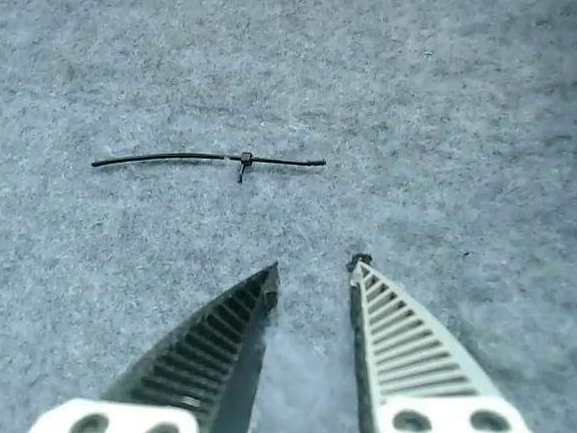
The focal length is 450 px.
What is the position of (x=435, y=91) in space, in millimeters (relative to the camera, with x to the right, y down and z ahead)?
(63, -53, 192)

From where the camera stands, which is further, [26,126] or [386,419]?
[26,126]

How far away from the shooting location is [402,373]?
90 mm

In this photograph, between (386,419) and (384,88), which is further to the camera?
(384,88)

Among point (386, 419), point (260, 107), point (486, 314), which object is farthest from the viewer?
point (260, 107)

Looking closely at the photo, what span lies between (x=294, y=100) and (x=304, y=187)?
43mm

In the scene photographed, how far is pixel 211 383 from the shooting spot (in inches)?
3.61

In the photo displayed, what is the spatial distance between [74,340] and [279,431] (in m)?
0.10

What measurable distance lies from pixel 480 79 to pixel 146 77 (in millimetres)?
157

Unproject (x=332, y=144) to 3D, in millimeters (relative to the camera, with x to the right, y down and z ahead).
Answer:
(19, -31, 194)

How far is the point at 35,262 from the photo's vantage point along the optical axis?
0.681 feet

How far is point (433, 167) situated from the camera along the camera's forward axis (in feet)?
0.60

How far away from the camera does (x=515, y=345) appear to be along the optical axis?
157 mm

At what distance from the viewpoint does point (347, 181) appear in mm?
188

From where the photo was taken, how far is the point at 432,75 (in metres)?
0.19

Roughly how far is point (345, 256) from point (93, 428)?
118 millimetres

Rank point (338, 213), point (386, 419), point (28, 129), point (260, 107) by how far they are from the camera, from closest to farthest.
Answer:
point (386, 419) < point (338, 213) < point (260, 107) < point (28, 129)

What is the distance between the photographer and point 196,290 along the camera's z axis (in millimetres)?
187

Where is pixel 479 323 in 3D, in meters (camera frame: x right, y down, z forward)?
(0.068, 0.038, 0.161)

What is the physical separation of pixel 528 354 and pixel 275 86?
149 millimetres

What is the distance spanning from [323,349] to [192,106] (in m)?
0.13

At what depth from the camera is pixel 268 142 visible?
0.20 meters

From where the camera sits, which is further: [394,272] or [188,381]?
[394,272]
